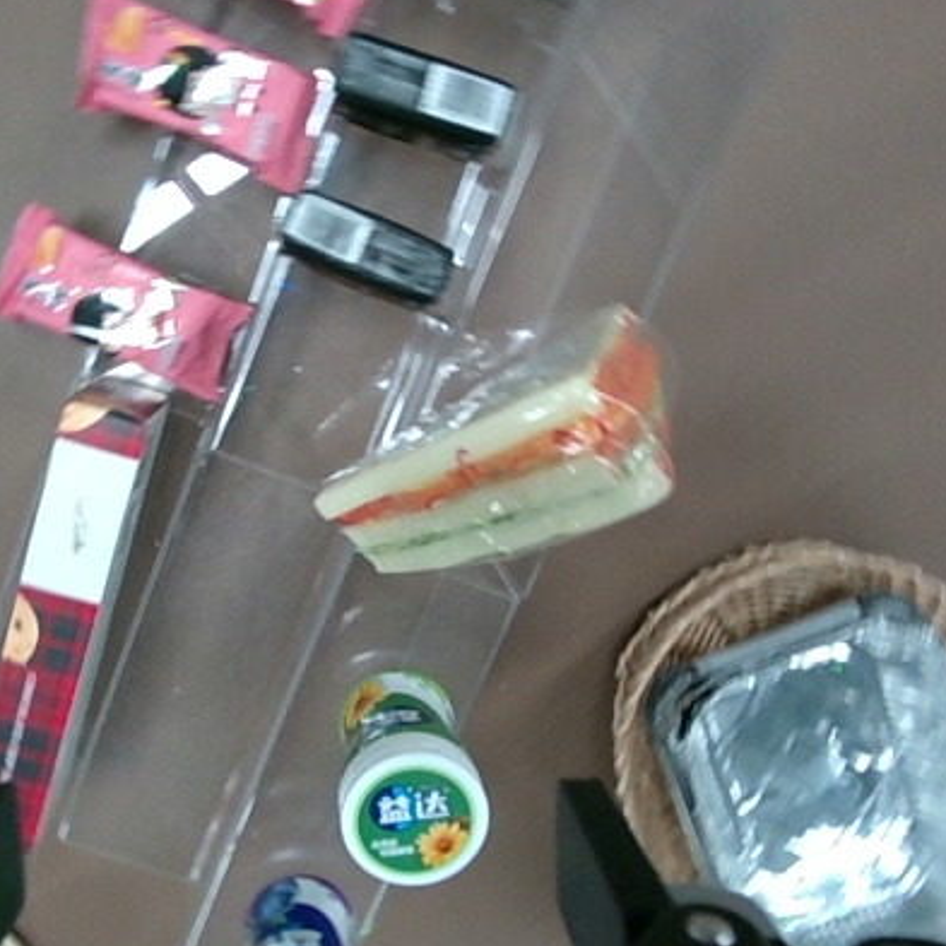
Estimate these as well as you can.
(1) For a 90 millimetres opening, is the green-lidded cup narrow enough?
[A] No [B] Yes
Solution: [B]
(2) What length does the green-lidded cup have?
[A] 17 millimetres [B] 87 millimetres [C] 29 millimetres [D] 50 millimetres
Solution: [B]
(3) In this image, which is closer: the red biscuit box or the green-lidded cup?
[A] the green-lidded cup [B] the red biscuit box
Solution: [A]
